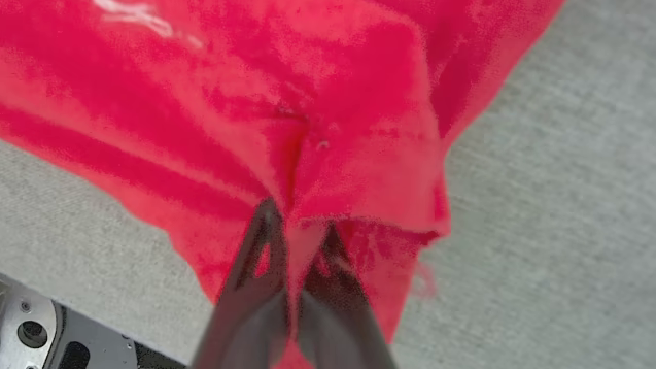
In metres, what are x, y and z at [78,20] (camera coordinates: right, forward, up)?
(-0.057, 0.111, 0.038)

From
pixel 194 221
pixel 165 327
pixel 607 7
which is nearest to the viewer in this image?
pixel 607 7

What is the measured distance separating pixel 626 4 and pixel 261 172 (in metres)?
0.08

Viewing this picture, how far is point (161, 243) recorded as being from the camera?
0.14 m

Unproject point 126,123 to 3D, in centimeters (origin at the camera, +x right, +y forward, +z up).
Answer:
(-4.9, 11.8, 1.5)

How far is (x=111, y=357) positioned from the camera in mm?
419

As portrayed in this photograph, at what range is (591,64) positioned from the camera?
0.10m

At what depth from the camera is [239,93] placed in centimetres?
11.0

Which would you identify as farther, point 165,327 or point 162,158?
point 165,327

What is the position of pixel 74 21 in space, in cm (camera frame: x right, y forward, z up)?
(-5.8, 11.1, 3.8)

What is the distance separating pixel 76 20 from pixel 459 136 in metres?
0.09

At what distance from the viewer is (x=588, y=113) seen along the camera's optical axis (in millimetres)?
108

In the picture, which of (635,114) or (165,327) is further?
(165,327)

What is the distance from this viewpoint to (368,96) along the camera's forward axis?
0.10 meters

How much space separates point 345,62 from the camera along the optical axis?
0.333ft

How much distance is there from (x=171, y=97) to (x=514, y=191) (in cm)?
8.1

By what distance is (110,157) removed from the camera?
12.5cm

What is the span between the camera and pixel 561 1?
9.9 centimetres

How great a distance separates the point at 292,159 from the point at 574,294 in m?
0.07

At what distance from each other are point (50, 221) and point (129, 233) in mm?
26

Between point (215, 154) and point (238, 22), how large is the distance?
0.101 feet

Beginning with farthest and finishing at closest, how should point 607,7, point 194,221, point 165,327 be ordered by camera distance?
point 165,327
point 194,221
point 607,7

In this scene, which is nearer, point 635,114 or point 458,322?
point 635,114
